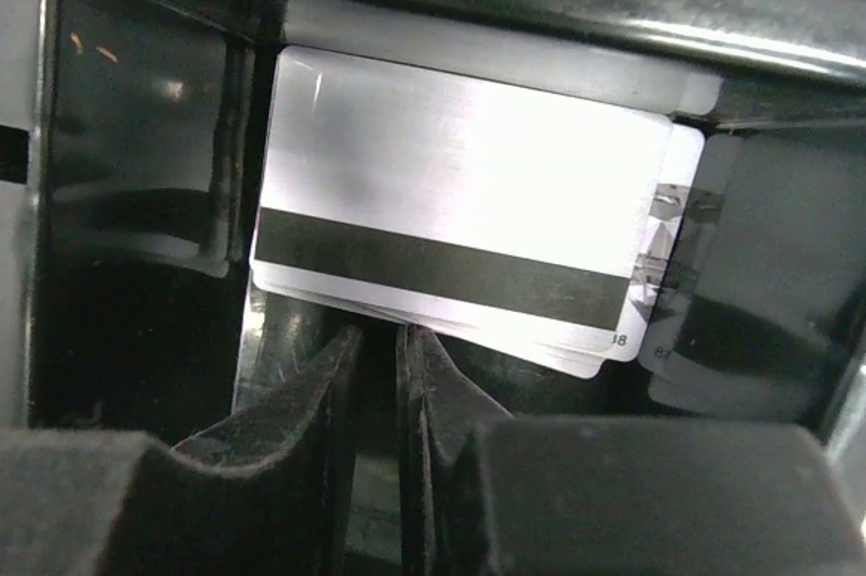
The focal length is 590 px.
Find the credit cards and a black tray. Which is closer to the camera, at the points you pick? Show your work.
Credit cards: at (456, 190), depth ≈ 13.1 cm
Black tray: at (127, 130), depth ≈ 9.1 cm
Comparison: 9.1 < 13.1
Closer to the camera: black tray
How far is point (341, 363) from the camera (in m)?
0.12
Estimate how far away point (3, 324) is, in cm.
8.0
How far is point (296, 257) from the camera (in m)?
0.14
